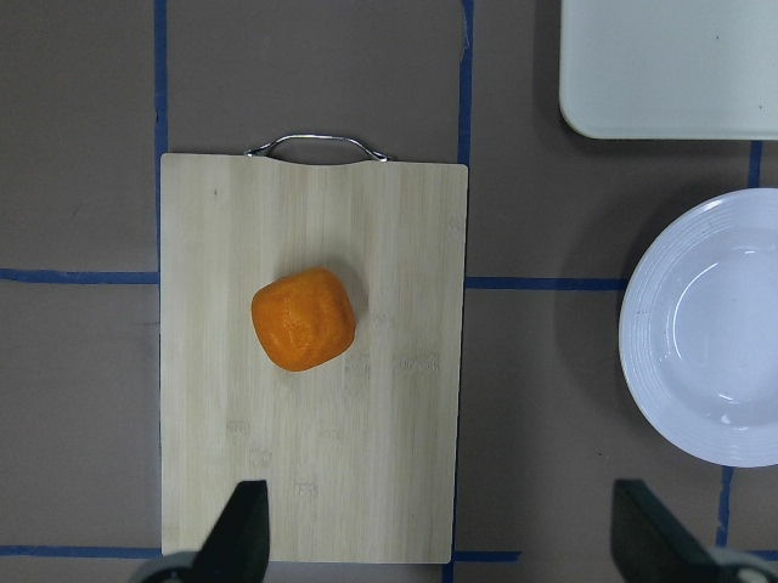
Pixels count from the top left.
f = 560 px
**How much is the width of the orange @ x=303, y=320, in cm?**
~7.0 cm

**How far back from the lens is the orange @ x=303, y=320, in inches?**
~15.3 in

